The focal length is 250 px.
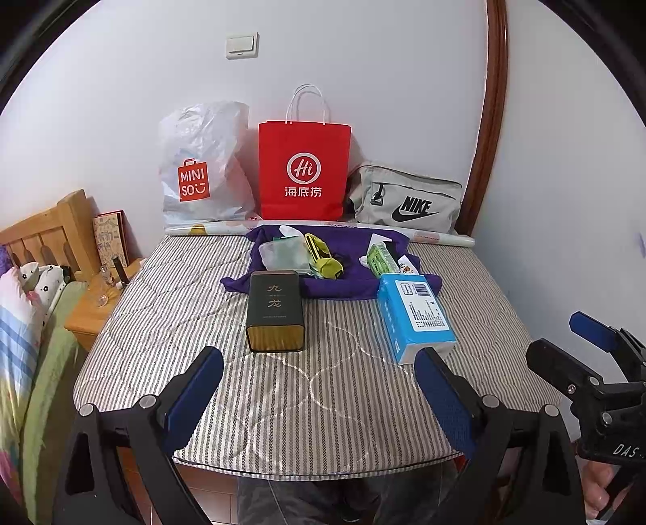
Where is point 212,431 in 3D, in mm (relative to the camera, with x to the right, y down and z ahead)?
(-134, 191, 250)

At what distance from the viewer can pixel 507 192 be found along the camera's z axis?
598 millimetres

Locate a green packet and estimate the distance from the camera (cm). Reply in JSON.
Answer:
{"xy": [380, 259], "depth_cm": 46.8}

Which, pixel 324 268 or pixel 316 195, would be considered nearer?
pixel 324 268

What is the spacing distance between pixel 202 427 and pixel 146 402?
25.5cm

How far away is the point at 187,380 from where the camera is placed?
0.08 m

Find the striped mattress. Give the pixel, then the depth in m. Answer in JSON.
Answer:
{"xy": [307, 388], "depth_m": 0.317}

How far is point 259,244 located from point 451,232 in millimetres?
585

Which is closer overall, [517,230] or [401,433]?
[401,433]

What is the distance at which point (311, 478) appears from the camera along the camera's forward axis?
228mm

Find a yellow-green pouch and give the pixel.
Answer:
(325, 259)

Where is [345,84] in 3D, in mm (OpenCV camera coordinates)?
(74, -555, 536)

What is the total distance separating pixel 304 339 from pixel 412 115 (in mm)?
712

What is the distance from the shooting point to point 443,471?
305mm

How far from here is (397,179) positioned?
0.62 meters

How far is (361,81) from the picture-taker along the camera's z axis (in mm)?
533

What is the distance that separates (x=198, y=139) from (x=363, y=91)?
1.540 ft

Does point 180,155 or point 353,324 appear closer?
point 353,324

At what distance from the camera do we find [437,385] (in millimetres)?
87

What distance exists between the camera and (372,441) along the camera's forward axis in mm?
260

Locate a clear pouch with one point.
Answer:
[283, 255]

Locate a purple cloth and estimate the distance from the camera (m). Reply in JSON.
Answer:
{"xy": [335, 279], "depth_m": 0.476}

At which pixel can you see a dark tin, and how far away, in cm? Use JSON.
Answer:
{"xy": [275, 317], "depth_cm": 32.9}
